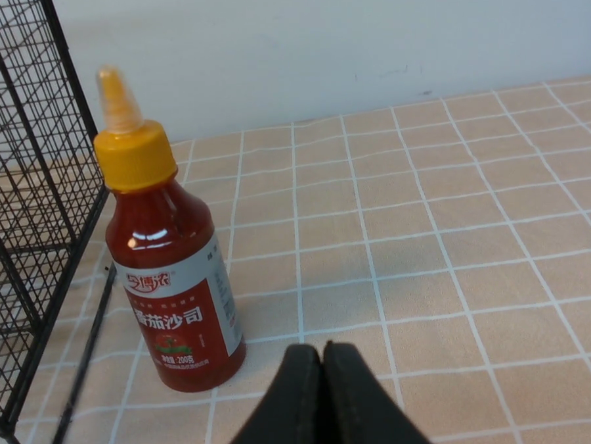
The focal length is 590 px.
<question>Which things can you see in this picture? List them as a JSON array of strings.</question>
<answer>["red sauce bottle with a yellow cap", "black wire mesh object", "tan tiled surface with pale grout lines", "pale wall", "dark gripper tips"]</answer>
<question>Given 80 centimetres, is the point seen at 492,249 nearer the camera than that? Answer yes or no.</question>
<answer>Yes.</answer>
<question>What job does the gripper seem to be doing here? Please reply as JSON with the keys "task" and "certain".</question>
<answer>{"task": "possibly approaching the bottle to pick it up, though nothing is being held yet", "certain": false}</answer>
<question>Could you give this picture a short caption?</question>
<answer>A red sauce bottle with a yellow cap stands on a tiled surface beside a black wire mesh object.</answer>
